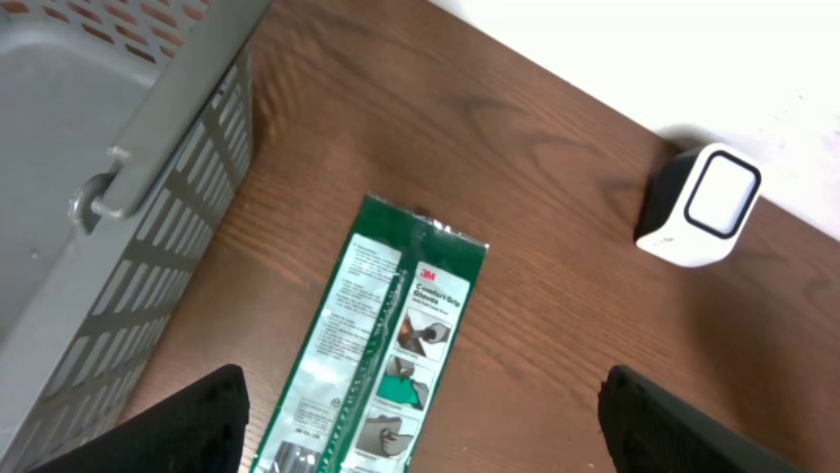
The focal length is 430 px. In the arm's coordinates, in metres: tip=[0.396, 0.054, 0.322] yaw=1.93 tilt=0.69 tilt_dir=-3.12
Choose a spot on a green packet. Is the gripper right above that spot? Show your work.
Green packet: at (362, 382)
Going straight down, the gripper lands at: (327, 334)
Gap right in the picture ~ 0.034 m
Gap up in the picture ~ -0.044 m
Picture right, in the arm's axes = (cos(yaw), sin(yaw)) = (cos(1.93), sin(1.93)) = (-0.352, 0.936)
Picture up, in the arm's axes = (-sin(yaw), cos(yaw)) = (-0.936, -0.352)
Move = gap right * picture right + gap up * picture up = 0.034 * (-0.352, 0.936) + (-0.044) * (-0.936, -0.352) = (0.029, 0.047) m
Goal = tip + move = (0.396, 0.054) + (0.029, 0.047) = (0.425, 0.101) m
Length of the move = sqrt(0.029**2 + 0.047**2) = 0.055 m
Lined up (within 0.02 m)? 0.055 >= 0.02, so no
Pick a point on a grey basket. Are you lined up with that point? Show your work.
Grey basket: at (126, 70)
Going straight down, the gripper lands at: (327, 334)
Gap right in the picture ~ -0.188 m
Gap up in the picture ~ 0.225 m
Picture right, in the arm's axes = (cos(yaw), sin(yaw)) = (cos(1.93), sin(1.93)) = (-0.352, 0.936)
Picture up, in the arm's axes = (-sin(yaw), cos(yaw)) = (-0.936, -0.352)
Move = gap right * picture right + gap up * picture up = -0.188 * (-0.352, 0.936) + 0.225 * (-0.936, -0.352) = (-0.144, -0.255) m
Goal = tip + move = (0.396, 0.054) + (-0.144, -0.255) = (0.252, -0.201) m
Length of the move = sqrt((-0.144)**2 + (-0.255)**2) = 0.293 m
Lined up (within 0.02 m)? 0.293 >= 0.02, so no
